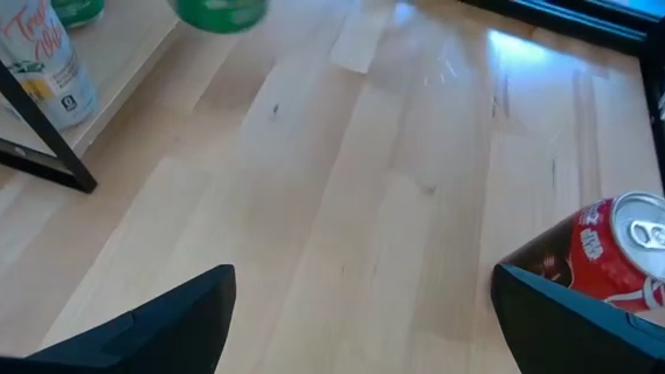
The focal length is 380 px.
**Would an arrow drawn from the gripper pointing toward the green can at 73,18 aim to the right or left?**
left

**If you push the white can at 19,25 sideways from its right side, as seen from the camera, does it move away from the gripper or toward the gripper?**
away from the gripper

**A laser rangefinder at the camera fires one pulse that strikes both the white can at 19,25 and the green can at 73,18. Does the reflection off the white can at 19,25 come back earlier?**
yes

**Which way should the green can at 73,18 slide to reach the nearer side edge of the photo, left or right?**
left

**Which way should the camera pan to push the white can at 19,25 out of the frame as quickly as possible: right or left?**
right

